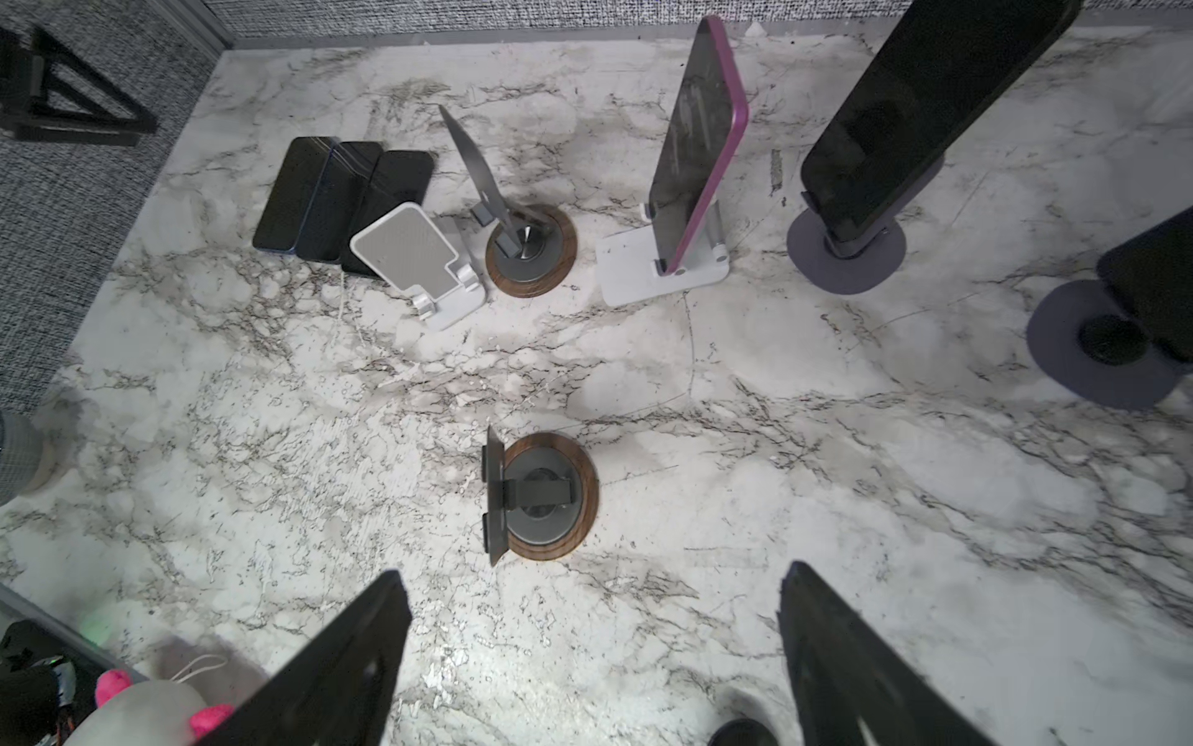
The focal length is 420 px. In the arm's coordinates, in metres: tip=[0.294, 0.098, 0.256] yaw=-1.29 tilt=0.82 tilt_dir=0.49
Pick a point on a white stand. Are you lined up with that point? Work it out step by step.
White stand: at (645, 277)
Spot straight below the gripper: (645, 535)
Offset right in the image ≈ 0.012 m
Offset up in the image ≈ 0.201 m
Image right, in the arm's axes = (cos(yaw), sin(yaw)) = (cos(-1.29), sin(-1.29)) = (0.277, -0.961)
Image up, in the arm's axes = (-sin(yaw), cos(yaw)) = (0.961, 0.277)
Move = offset right × image right + offset up × image up = 0.012 × (0.277, -0.961) + 0.201 × (0.961, 0.277) = (0.196, 0.044) m
Goal = tip + move = (0.294, 0.098) + (0.196, 0.044) = (0.490, 0.142) m
Distance to move = √(0.196² + 0.044²) = 0.201 m
Lined up (within 0.02 m)? 0.201 ≥ 0.02, so no
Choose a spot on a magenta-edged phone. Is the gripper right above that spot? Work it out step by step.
Magenta-edged phone: at (698, 142)
Spot straight below the gripper: (645, 535)
Offset right in the image ≈ 0.052 m
Offset up in the image ≈ 0.205 m
Image right, in the arm's axes = (cos(yaw), sin(yaw)) = (cos(-1.29), sin(-1.29)) = (0.277, -0.961)
Image up, in the arm's axes = (-sin(yaw), cos(yaw)) = (0.961, 0.277)
Move = offset right × image right + offset up × image up = 0.052 × (0.277, -0.961) + 0.205 × (0.961, 0.277) = (0.211, 0.007) m
Goal = tip + move = (0.294, 0.098) + (0.211, 0.007) = (0.505, 0.105) m
Distance to move = √(0.211² + 0.007²) = 0.211 m
Lined up (within 0.02 m)? 0.211 ≥ 0.02, so no
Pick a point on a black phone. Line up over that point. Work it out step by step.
Black phone: at (917, 109)
Spot straight below the gripper: (645, 535)
Offset right in the image ≈ 0.172 m
Offset up in the image ≈ 0.213 m
Image right, in the arm's axes = (cos(yaw), sin(yaw)) = (cos(-1.29), sin(-1.29)) = (0.277, -0.961)
Image up, in the arm's axes = (-sin(yaw), cos(yaw)) = (0.961, 0.277)
Move = offset right × image right + offset up × image up = 0.172 × (0.277, -0.961) + 0.213 × (0.961, 0.277) = (0.252, -0.106) m
Goal = tip + move = (0.294, 0.098) + (0.252, -0.106) = (0.546, -0.008) m
Distance to move = √(0.252² + (-0.106)²) = 0.273 m
Lined up before moving (within 0.02 m)? 0.273 ≥ 0.02, so no
